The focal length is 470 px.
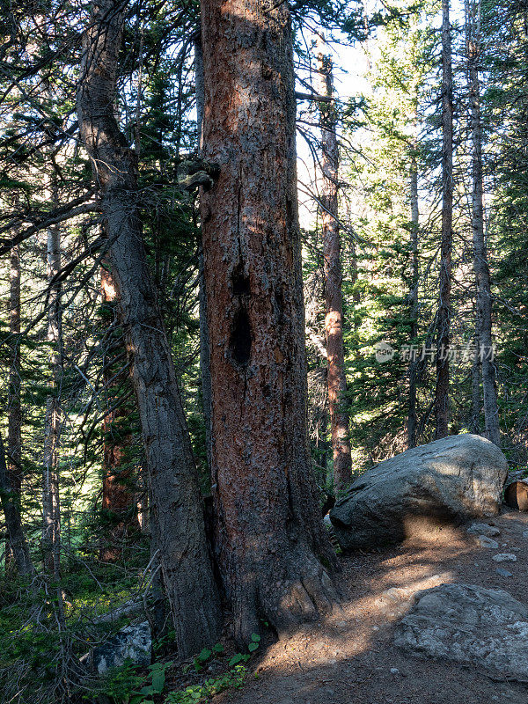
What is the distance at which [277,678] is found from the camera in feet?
11.3

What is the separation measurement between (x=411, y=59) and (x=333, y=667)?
20.4 meters

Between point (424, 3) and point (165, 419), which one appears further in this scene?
point (424, 3)

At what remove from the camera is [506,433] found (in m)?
16.0

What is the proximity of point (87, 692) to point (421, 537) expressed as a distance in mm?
3806

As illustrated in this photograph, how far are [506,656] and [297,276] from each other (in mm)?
3421

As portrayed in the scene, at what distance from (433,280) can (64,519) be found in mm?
9889

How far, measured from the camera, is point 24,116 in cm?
543

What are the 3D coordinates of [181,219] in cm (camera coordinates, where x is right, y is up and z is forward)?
(-104, 168, 590)

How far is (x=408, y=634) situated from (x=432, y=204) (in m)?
9.65

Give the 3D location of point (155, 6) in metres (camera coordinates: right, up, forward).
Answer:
(-1.44, 4.58, 6.18)

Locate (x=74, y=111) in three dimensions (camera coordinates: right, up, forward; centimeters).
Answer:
(-219, 279, 539)

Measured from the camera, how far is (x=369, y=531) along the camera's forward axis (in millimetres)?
5727

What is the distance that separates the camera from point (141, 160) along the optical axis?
7324mm

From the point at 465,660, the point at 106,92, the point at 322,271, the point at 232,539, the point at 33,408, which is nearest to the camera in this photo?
the point at 465,660

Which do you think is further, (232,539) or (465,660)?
(232,539)

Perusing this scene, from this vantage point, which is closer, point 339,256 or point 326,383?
point 339,256

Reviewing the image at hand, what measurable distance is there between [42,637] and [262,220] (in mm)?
3851

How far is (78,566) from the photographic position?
15.9 ft

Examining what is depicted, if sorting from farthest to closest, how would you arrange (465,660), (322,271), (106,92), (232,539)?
(322,271) → (106,92) → (232,539) → (465,660)

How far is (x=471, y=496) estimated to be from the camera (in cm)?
571

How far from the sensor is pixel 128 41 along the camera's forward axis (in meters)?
6.48

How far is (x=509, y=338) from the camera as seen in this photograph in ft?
53.0
